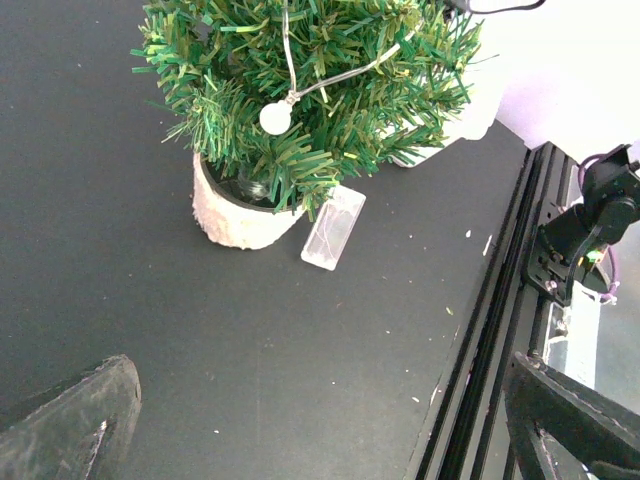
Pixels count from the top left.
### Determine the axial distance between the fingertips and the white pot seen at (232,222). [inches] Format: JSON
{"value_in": 8.3}

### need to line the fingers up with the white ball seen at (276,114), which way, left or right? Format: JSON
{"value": "left"}

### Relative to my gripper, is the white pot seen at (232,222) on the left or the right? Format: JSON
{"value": "left"}

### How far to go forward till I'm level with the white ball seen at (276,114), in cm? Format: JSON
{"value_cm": 12.6}

